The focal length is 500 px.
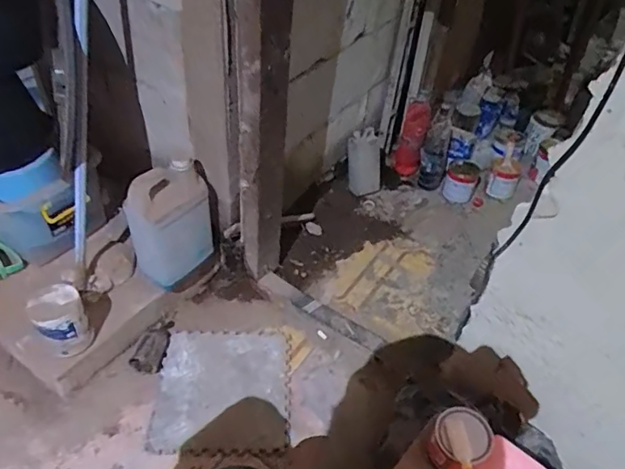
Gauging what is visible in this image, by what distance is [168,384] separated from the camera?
3.828 ft

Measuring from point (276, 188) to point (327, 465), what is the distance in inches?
24.69

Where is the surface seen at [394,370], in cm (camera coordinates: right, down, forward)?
(20.1, 33.2, 122.3)

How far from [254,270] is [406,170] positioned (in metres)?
0.73

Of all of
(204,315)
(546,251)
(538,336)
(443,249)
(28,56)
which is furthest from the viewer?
(443,249)

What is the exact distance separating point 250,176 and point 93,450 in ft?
2.21

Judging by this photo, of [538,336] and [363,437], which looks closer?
[538,336]

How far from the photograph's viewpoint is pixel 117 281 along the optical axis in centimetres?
122.5

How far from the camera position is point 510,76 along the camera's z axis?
1881mm

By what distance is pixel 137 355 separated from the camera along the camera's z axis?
1161 mm

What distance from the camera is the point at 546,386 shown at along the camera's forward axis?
956 millimetres

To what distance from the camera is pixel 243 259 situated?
1.33 metres

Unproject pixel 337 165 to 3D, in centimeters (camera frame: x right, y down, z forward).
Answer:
(8.1, -22.4, 163.3)

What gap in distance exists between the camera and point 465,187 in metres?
1.67

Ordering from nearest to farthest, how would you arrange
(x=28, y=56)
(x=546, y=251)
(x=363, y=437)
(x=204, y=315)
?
1. (x=546, y=251)
2. (x=28, y=56)
3. (x=363, y=437)
4. (x=204, y=315)

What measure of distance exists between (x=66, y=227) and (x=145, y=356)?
36.8 cm

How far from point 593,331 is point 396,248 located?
2.422 feet

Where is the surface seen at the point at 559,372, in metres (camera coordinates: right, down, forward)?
(0.453, 0.253, 0.917)

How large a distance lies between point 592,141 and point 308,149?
83.9 cm

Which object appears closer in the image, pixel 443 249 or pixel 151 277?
pixel 151 277

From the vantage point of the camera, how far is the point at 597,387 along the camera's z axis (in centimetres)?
88.7

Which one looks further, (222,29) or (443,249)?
(443,249)

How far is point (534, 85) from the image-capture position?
72.86 inches
